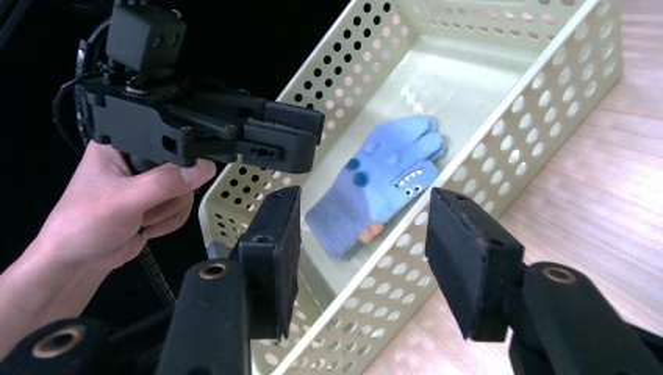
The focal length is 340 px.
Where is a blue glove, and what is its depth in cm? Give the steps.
Location: (388, 174)
Edge pixels: (318, 240), (434, 124)
Size in the image = √((434 - 318)² + (240 - 124)²) = 164 px
Real size ≈ 13.4 cm
Depth = focal length · real size / size in the image = 340 · 13.4 / 164 = 27.8 cm
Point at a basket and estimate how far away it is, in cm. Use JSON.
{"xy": [501, 66], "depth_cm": 27.1}
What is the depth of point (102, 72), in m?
0.194
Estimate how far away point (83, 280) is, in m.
0.248
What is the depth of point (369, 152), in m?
0.292
